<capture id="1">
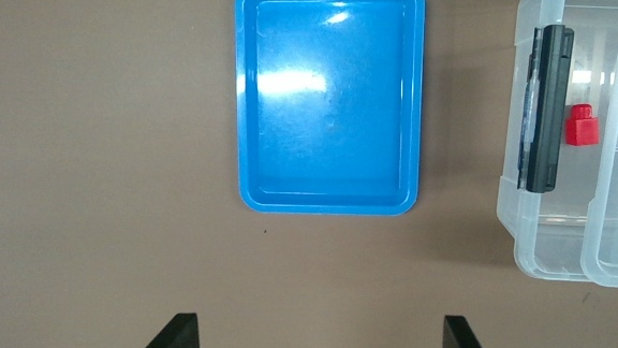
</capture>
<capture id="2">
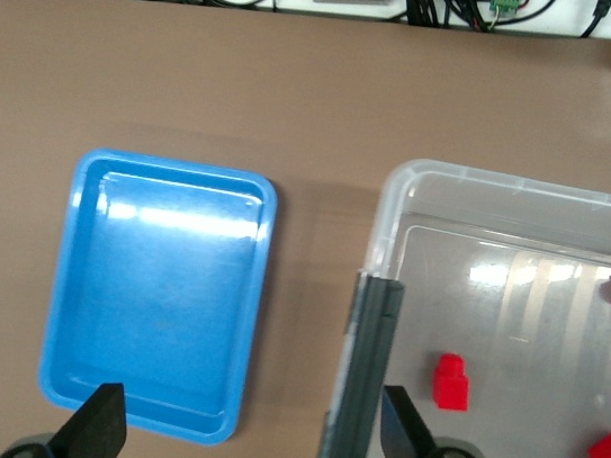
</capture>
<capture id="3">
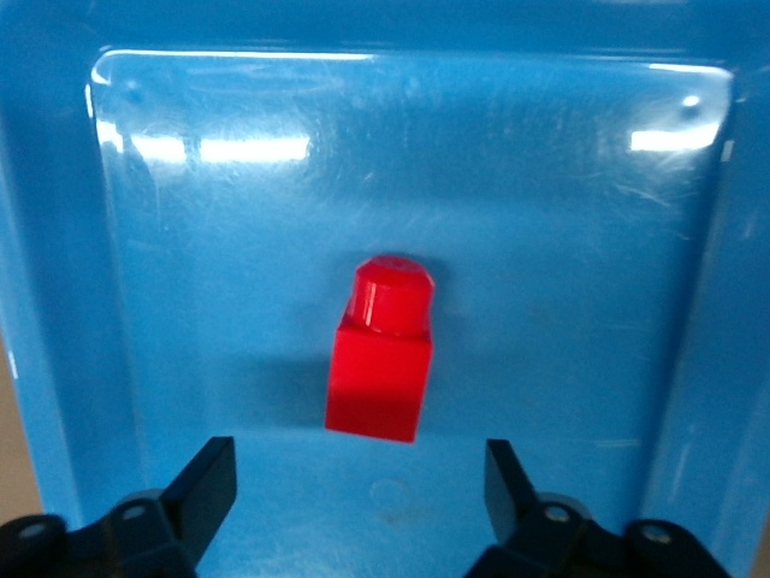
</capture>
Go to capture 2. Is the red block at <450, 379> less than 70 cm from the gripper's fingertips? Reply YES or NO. YES
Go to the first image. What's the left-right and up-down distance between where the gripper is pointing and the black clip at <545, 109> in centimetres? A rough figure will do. 22 right, 12 up
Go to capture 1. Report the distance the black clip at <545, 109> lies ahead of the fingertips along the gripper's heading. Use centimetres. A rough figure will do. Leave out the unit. 29
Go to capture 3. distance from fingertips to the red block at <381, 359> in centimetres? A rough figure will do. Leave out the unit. 5
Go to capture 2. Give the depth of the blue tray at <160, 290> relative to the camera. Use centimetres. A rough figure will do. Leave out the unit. 56
